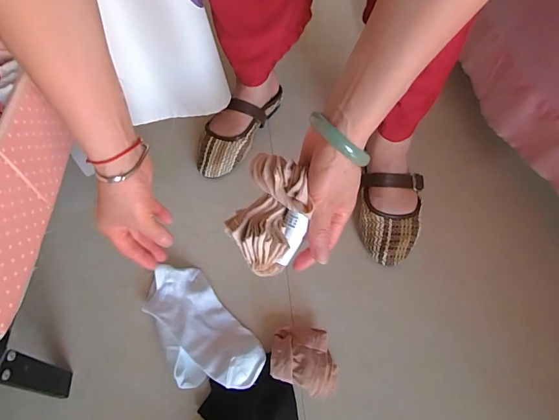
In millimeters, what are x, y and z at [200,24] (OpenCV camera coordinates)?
(-92, -216, 436)

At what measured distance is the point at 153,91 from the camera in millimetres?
499

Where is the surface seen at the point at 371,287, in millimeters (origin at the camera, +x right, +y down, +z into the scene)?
(145, 121, 587)

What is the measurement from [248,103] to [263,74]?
0.054m

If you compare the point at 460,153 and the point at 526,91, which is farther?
the point at 460,153

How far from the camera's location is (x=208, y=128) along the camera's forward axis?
66.9cm

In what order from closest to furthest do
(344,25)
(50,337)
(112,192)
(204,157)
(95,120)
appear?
1. (95,120)
2. (112,192)
3. (50,337)
4. (204,157)
5. (344,25)

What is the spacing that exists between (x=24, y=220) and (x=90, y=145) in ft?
0.508

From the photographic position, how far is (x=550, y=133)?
523 mm

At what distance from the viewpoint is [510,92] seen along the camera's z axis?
0.577m

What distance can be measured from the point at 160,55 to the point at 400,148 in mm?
354

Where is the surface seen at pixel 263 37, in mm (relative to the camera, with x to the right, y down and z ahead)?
(-25, -263, 569)

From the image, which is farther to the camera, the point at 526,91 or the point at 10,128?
the point at 526,91

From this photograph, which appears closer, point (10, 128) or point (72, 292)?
point (10, 128)

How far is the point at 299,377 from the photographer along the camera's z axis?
446 millimetres

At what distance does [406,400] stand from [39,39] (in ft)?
1.773

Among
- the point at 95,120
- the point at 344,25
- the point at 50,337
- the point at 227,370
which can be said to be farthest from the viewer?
the point at 344,25

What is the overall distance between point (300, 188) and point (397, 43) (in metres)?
0.137

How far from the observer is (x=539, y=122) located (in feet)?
1.765

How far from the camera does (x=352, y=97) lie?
0.994ft

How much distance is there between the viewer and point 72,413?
45.7 cm

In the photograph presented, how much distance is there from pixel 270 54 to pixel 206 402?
504 millimetres

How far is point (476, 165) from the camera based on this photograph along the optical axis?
0.664m
